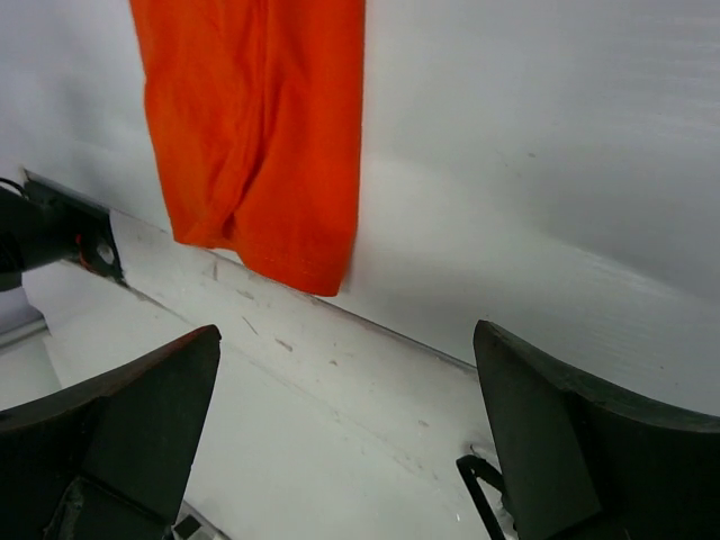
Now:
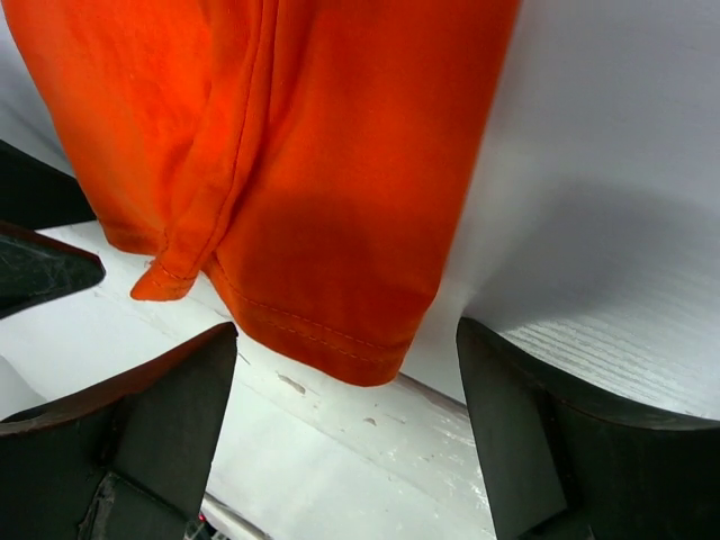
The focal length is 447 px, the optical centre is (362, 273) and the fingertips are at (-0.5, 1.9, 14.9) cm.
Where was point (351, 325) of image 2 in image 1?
[304, 253]
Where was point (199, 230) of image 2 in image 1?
[225, 199]
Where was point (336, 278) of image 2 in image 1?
[298, 222]
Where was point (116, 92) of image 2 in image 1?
[192, 138]
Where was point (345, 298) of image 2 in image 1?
[303, 235]
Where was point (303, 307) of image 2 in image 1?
[278, 245]
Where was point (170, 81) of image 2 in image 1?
[220, 126]
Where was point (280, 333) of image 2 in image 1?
[265, 262]
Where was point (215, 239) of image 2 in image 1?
[233, 204]
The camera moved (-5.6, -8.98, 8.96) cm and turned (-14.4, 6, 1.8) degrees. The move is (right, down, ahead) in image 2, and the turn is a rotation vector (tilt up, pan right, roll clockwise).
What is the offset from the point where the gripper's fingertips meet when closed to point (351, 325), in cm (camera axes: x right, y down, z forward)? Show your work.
Match in image 1: (304, 253)
Lens distortion: small
With the camera's turn undone = (304, 253) rotated by (14.4, -6, -1.8) degrees = (249, 138)
Shift in y = 138 - 325 = -187 px
Pixels from centre = 138 - 273 = -135 px
Depth = (focal length × move down - pixels from centre × move ahead) / shift = (447 × (-8.98) - (-135) × 8.96) / (-187) = (-4014.06 - (-1209.6)) / (-187) = -2804.46 / (-187) = 15.0 cm
Right of the camera = (x - centre x) × depth / focal length = (351 - 362) × 15.0 / 447 = -0.4 cm
Down from the camera = (y - centre y) × depth / focal length = (325 - 273) × 15.0 / 447 = 1.7 cm
Offset = (right, down, depth) - fingertips = (-0.4, 1.7, 15.0) - (-0.5, 1.9, 14.9) = (0.1, -0.2, 0.1) cm
If I closed now, would that point be between the fingertips? yes
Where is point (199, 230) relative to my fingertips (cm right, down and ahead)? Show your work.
Match in image 1: (225, 199)
Lens distortion: small
With the camera's turn undone = (225, 199) rotated by (14.4, -6, -1.8) degrees = (154, 76)
Shift in y = 76 - 230 = -154 px
Pixels from centre = 76 - 273 = -197 px
Depth = (focal length × move down - pixels from centre × move ahead) / shift = (447 × (-8.98) - (-197) × 8.96) / (-154) = (-4014.06 - (-1765.12)) / (-154) = -2248.94 / (-154) = 14.6 cm
Right of the camera = (x - centre x) × depth / focal length = (199 - 362) × 14.6 / 447 = -5.3 cm
Down from the camera = (y - centre y) × depth / focal length = (230 - 273) × 14.6 / 447 = -1.4 cm
Offset = (right, down, depth) - fingertips = (-5.3, -1.4, 14.6) - (-0.5, 1.9, 14.9) = (-4.8, -3.3, -0.3) cm
If I closed now, would that point be between the fingertips? no
